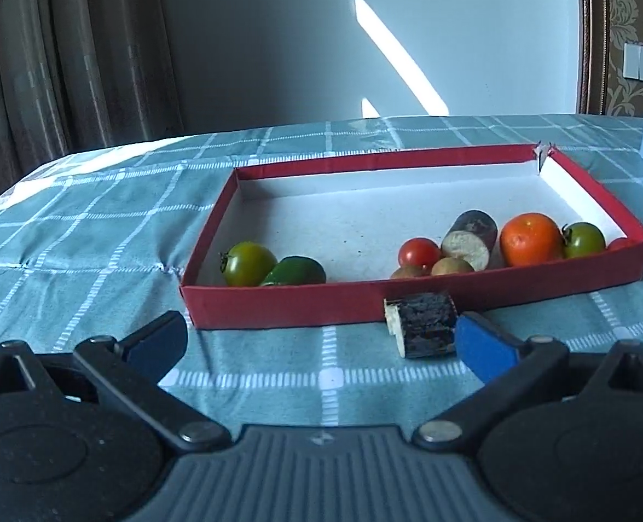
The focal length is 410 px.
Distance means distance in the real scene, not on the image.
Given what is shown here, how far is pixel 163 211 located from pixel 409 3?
0.891 meters

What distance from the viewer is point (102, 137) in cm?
89.9

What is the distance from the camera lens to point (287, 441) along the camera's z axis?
0.062 metres

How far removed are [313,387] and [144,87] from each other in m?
1.215

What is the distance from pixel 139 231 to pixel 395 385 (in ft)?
0.880

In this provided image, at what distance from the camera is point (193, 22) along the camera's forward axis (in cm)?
105.6

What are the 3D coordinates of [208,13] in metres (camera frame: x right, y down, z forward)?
(-0.346, -0.735, 1.033)

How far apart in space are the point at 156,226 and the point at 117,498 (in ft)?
1.104

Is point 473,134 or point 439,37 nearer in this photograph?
point 473,134

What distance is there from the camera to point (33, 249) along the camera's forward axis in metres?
0.335

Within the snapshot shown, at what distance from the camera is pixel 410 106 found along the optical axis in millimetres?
1058

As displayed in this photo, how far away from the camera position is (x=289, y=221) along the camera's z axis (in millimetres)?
346

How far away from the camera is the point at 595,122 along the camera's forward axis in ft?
1.809

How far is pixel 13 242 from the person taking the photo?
1.152ft

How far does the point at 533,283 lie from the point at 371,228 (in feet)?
0.461

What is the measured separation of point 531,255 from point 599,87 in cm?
87.1

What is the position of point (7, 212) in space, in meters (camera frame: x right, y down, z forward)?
(-0.426, -0.053, 0.431)

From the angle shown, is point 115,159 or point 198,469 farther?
point 115,159

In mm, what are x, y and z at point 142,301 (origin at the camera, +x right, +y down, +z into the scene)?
(-124, 30, 264)

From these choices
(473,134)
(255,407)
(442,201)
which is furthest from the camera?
(473,134)

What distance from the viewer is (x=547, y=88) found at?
0.896 metres

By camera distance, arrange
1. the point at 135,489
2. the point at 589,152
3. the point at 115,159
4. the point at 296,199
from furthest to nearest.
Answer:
the point at 115,159 → the point at 589,152 → the point at 296,199 → the point at 135,489
